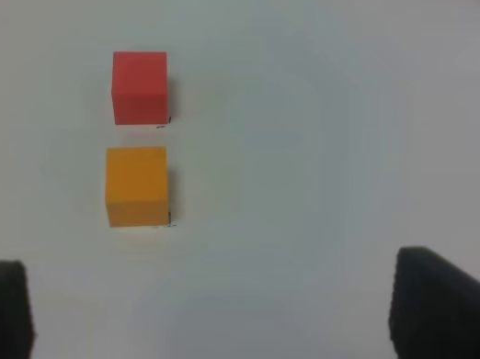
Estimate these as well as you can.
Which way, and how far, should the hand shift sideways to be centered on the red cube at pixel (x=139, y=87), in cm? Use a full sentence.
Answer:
Relative to the jaws, the side-to-side position of the red cube at pixel (x=139, y=87) is 2.9 centimetres to the left.
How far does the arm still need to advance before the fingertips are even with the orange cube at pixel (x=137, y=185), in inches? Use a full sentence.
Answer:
For the fingertips to be even with the orange cube at pixel (x=137, y=185), the arm must advance 8.9 inches.
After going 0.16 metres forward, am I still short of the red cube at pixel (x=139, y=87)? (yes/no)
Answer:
Yes.
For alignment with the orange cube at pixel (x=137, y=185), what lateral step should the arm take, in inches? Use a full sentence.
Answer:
To be in line with the orange cube at pixel (x=137, y=185), the fingertips should slide 1.1 inches to the left.
